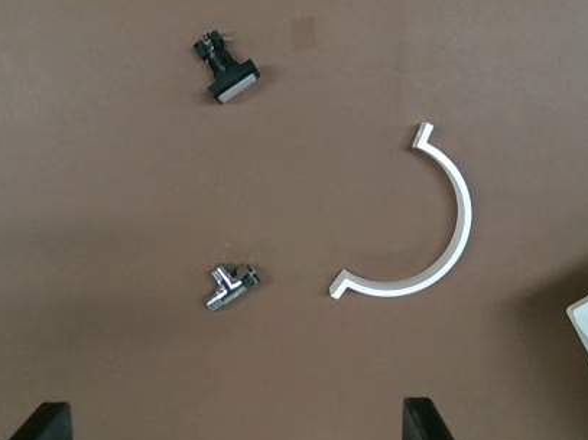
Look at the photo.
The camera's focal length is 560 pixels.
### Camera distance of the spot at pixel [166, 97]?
547 mm

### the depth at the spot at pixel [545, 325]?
587 mm

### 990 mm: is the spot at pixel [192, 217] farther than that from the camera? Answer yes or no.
No

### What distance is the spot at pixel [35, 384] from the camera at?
592 mm

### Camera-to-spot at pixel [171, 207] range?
564 mm

